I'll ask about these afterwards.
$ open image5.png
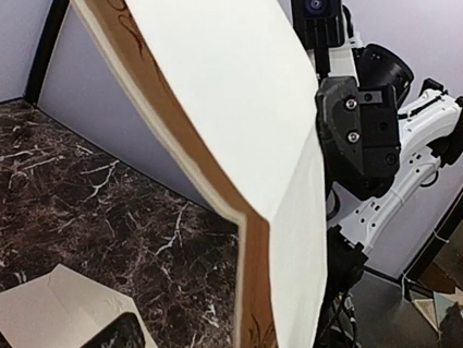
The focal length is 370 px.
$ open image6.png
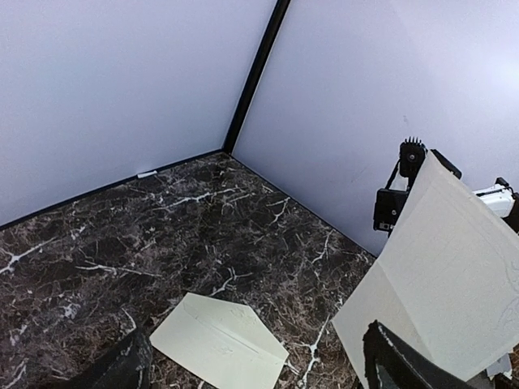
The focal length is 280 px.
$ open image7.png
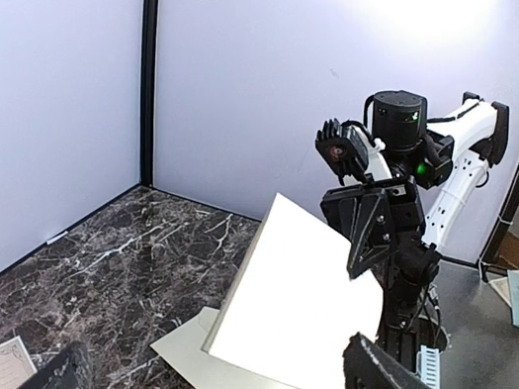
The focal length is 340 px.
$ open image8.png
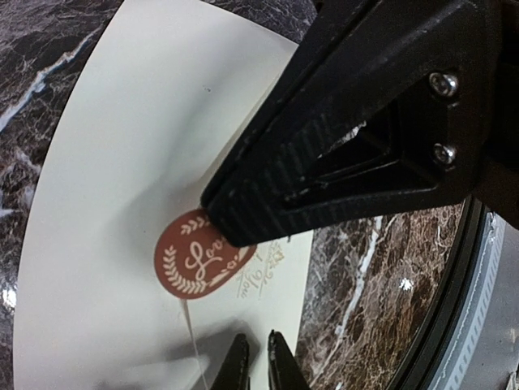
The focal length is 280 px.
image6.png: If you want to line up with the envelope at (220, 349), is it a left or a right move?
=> From what I can see, left.
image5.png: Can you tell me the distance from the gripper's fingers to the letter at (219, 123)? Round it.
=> Around 6 centimeters to the letter at (219, 123).
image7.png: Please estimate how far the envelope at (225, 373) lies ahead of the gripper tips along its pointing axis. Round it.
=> Approximately 24 centimeters.
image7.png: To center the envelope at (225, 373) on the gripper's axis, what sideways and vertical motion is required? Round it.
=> 2 centimeters right and 37 centimeters down should do it.
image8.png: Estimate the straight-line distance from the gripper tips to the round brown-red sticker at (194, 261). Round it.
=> Distance is 5 centimeters.
